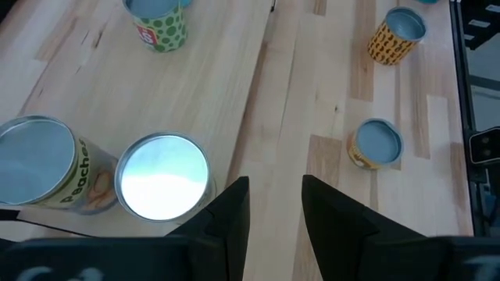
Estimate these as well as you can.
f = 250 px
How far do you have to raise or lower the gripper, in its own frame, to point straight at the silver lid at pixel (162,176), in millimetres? It's 31 millimetres down in the gripper's frame.
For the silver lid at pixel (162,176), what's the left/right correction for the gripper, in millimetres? I'd say 76 millimetres to the left.
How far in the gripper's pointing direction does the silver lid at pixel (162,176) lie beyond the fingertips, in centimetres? Close to 7 centimetres.
